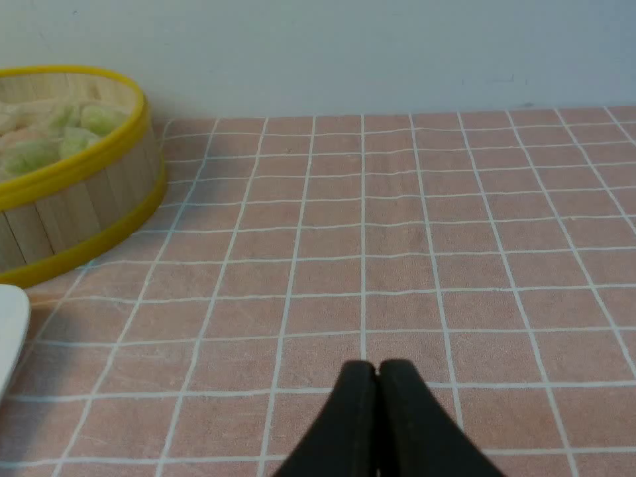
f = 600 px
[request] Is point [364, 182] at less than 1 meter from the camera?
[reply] yes
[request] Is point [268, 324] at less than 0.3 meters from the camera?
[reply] no
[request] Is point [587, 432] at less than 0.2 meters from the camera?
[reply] no
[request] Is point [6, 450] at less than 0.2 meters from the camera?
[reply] no
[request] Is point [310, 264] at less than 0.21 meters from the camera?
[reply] no
